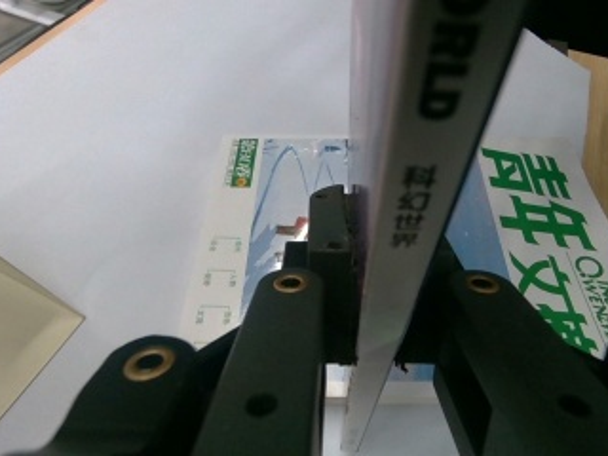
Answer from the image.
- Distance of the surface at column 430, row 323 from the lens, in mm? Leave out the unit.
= 84
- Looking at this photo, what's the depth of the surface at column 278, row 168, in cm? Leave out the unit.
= 29.2
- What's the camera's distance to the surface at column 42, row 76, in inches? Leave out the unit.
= 15.6
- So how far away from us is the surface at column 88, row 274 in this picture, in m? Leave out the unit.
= 0.273
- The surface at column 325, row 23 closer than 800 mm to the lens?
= Yes.
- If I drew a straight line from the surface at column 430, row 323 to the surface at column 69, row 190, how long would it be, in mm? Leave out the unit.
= 307
